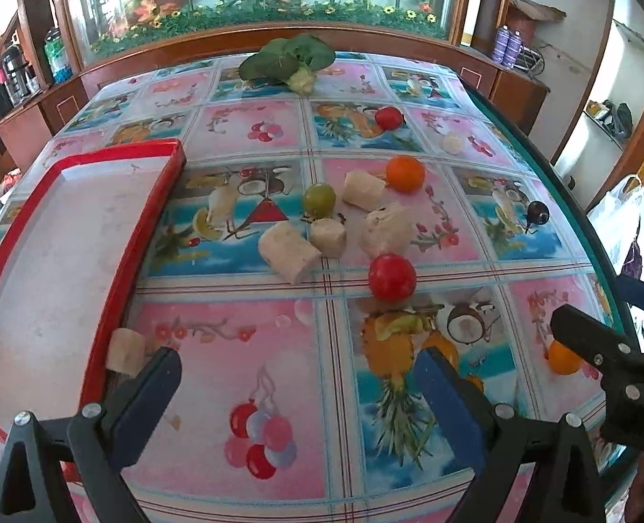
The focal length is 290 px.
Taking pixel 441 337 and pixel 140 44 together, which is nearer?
pixel 441 337

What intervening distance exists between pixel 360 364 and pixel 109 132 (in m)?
0.439

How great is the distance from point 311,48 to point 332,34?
33.20 inches

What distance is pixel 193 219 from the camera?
8.45 inches

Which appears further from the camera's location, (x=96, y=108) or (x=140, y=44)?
(x=140, y=44)

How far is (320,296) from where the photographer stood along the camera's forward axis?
0.186 meters

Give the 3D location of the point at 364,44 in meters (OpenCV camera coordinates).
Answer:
(0.203, -0.923, 0.958)

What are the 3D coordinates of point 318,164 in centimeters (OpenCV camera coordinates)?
(-0.3, -9.2, 26.2)

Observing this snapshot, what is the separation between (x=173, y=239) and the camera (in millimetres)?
202

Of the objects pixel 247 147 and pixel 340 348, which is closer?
pixel 340 348

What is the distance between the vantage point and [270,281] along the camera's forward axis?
0.621 feet

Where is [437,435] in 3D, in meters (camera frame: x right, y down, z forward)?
(0.070, 0.101, 0.137)

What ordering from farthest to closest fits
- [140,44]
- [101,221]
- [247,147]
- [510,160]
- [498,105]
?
[498,105]
[140,44]
[510,160]
[247,147]
[101,221]

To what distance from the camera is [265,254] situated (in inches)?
7.13

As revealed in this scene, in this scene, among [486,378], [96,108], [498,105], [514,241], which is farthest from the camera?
[498,105]

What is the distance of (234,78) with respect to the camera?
39.0 centimetres

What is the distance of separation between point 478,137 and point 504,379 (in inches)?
13.05

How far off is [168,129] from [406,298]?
1.098ft

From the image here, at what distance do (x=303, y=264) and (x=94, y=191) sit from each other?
0.814 feet

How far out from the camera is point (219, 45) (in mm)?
872

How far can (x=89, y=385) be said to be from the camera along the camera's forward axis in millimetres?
108

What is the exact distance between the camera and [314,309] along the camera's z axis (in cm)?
18.0

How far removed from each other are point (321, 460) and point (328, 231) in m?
0.143
